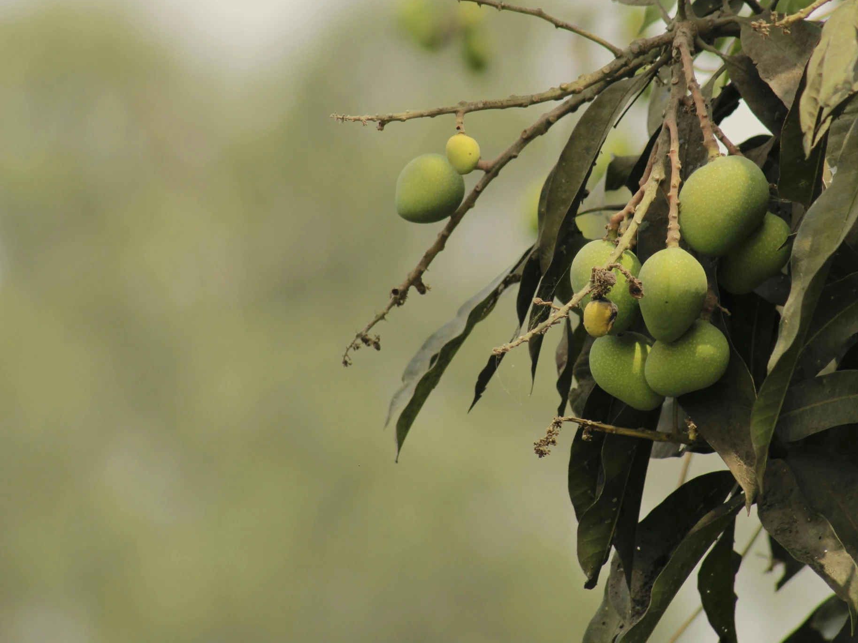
[request] What's the distance to the cluster of green mangoes near [681, 288] from the camera position, in inches? Number only.
[reply] 27
[request] What's the distance to the mango leaf near [831, 234] from the camera position, in inches? Number only.
[reply] 25
[request] What's the distance to the tree branch near [527, 12] from the camera position, in inches? Number only.
[reply] 36
[request] What's the distance to the thin branch near [460, 211] from the camera position, in inches? Number only.
[reply] 35
[request] What's the distance to the yellow-green fruit near [723, 205] from the camera position, in inches? Number only.
[reply] 27
[request] The tree branch near [527, 12] is how far from the mango leaf near [831, 234], in inches? Number only.
[reply] 14
[request] Width across the yellow-green fruit near [723, 205], please. Measure in inches. Number only.
[reply] 2
[request] How far off is the cluster of green mangoes near [681, 288] from the thin branch near [460, 211], in inches? Number only.
[reply] 10
